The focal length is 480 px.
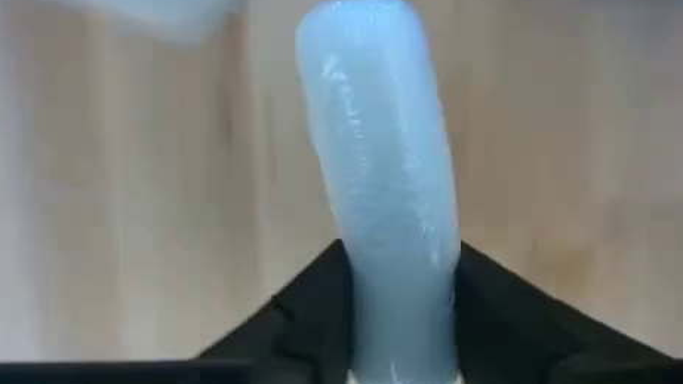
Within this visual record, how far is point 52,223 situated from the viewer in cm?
13.2

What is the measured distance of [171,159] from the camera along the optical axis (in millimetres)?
128

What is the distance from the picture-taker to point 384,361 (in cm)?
9.1

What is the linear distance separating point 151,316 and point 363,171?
0.078 metres

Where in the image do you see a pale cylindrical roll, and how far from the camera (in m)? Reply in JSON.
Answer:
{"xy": [381, 186], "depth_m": 0.090}

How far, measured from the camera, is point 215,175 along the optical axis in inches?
5.04

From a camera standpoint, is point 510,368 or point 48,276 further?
point 48,276

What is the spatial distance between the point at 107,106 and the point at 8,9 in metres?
0.037

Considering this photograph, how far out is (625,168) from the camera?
11.9cm

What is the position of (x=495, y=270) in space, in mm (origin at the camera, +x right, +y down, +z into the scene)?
(28, 14, 87)

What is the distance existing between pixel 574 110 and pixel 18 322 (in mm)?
159

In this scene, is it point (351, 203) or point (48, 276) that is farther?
point (48, 276)

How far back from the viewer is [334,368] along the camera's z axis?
0.069 metres

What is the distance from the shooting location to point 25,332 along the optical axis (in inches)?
5.33

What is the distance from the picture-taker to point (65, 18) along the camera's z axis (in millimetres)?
128

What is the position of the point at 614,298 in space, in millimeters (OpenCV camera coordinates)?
(71, 28, 121)

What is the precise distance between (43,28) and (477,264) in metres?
0.124
